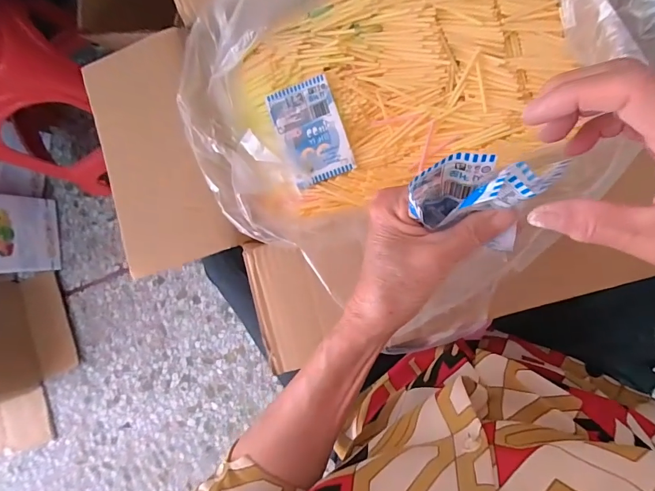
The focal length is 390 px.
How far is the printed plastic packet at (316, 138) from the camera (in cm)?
41.4
